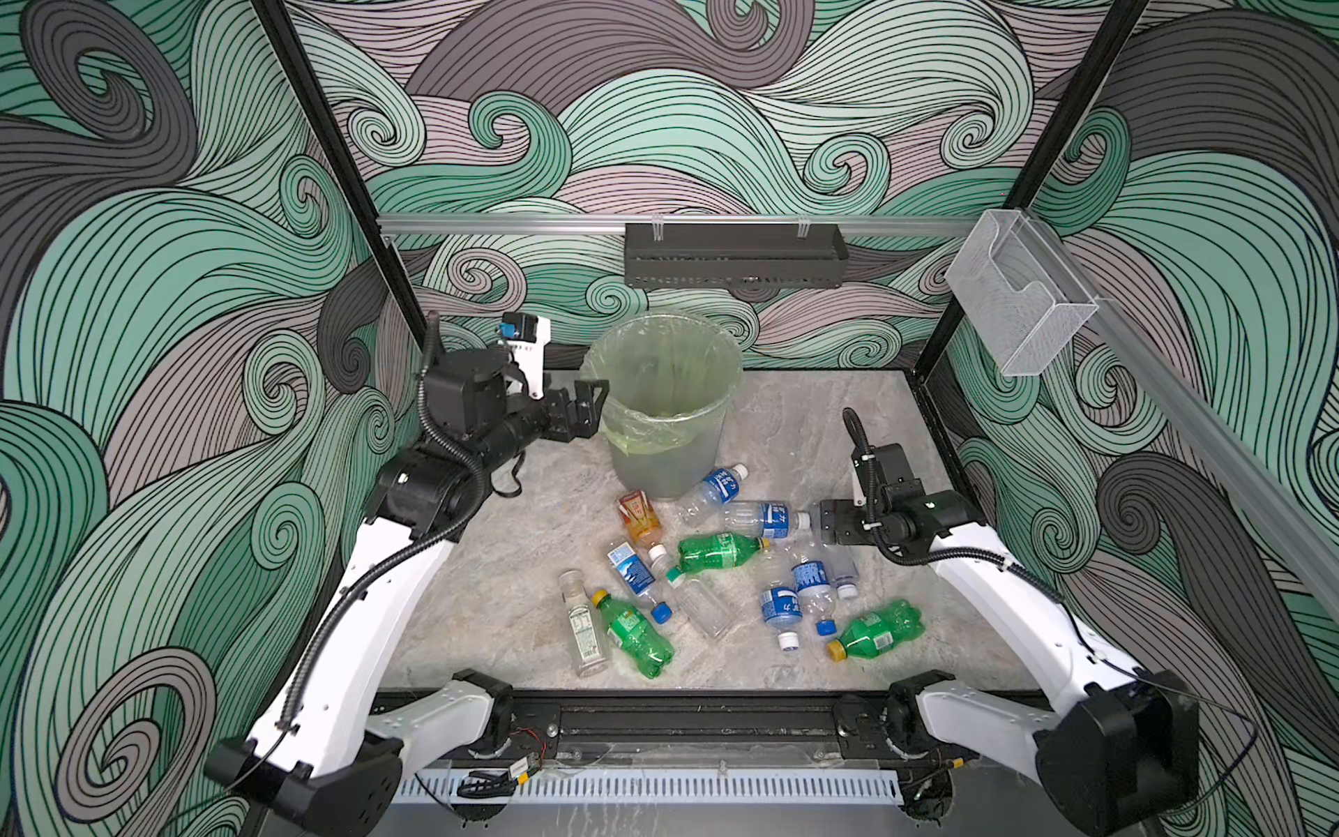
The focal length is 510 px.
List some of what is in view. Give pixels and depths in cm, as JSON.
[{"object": "orange juice bottle", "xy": [634, 507], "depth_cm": 93.4}, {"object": "black base rail", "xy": [672, 727], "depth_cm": 76.5}, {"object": "white slotted cable duct", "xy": [532, 786], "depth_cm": 71.2}, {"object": "clear empty bottle white cap", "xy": [701, 612], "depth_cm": 86.5}]
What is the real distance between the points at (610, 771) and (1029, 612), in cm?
58.0
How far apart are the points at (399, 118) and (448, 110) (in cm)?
8.8
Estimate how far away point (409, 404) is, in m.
1.14
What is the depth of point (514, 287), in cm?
110.7
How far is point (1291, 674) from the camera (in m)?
0.55
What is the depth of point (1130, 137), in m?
0.73
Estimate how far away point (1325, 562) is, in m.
0.50
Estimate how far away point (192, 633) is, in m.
0.61
